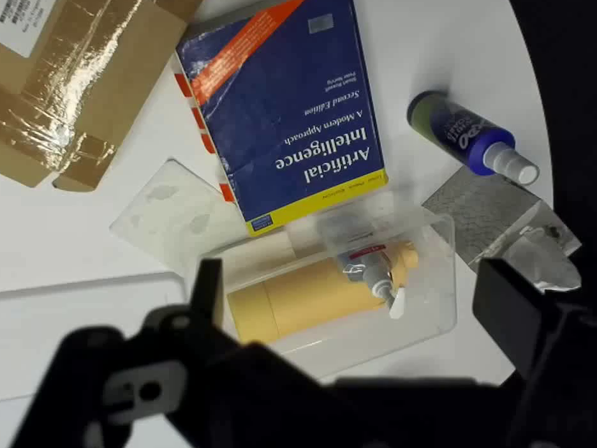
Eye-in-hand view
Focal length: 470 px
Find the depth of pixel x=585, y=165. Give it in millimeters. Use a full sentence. From the viewpoint of this photo, pixel x=585, y=165 is 1674 millimeters away.
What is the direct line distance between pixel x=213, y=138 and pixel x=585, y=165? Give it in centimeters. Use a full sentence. Going straight from pixel x=213, y=138 to pixel x=585, y=165 covers 158.6 centimeters.
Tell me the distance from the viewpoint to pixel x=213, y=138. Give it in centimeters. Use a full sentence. In camera coordinates, pixel x=213, y=138 has a depth of 49.7 centimeters.
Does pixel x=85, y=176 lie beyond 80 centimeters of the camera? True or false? false
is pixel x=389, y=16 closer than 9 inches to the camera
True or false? false
